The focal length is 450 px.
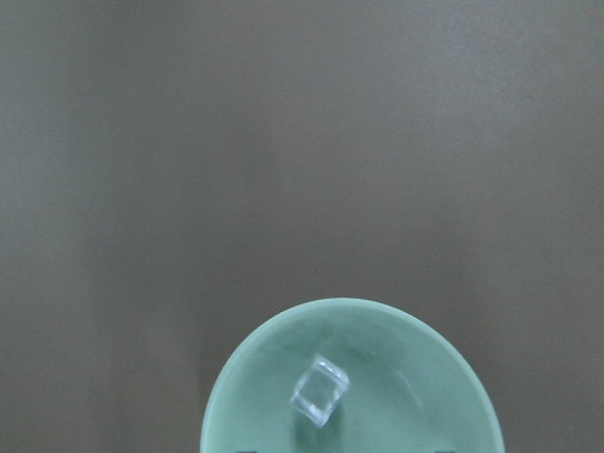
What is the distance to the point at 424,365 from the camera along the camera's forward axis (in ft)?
0.753

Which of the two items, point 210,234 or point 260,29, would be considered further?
point 260,29

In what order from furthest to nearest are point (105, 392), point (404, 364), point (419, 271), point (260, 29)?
1. point (260, 29)
2. point (105, 392)
3. point (419, 271)
4. point (404, 364)

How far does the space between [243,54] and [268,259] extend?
0.149 m

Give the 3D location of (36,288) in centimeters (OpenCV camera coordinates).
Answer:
(-18.5, 4.3, 31.6)

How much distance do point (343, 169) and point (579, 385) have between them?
0.575ft

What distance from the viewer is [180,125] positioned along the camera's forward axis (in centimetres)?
31.9

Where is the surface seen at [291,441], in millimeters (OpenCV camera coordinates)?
(-6, 118, 247)

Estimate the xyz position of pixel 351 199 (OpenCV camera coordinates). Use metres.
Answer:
(0.031, -0.017, 0.281)

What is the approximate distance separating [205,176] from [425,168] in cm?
14.4

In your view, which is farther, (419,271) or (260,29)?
(260,29)

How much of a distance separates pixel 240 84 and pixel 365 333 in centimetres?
19.1

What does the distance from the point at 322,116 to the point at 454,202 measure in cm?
10.1

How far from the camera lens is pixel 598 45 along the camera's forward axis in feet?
0.883

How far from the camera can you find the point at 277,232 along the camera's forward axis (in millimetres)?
287

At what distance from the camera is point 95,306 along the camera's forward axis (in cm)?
30.3

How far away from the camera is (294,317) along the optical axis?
0.229m

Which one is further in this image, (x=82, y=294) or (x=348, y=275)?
(x=82, y=294)

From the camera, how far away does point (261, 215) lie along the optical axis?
29.1 centimetres

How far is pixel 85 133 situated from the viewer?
336 millimetres

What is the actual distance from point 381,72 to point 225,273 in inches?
6.48

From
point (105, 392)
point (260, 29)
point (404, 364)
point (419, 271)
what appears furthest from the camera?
point (260, 29)

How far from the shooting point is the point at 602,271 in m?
0.242
